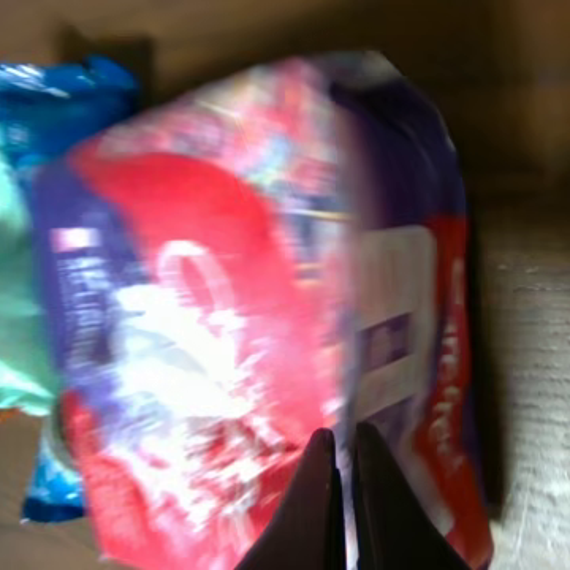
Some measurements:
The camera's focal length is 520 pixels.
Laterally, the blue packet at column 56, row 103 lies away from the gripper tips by 4 in to the left.
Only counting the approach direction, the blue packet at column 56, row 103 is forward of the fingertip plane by 4 in.
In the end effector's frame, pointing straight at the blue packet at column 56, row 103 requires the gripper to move up.
